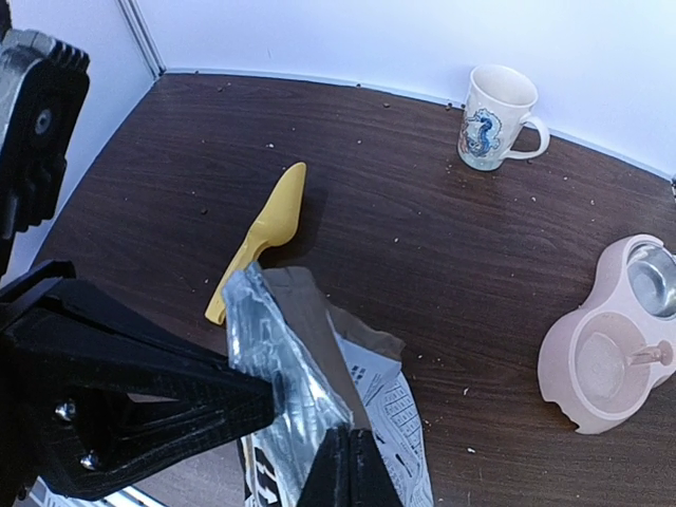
<question>how far r the fingers from the scoop located at <273, 227>
Answer in cm.</question>
<answer>Estimated at 34.9 cm.</answer>
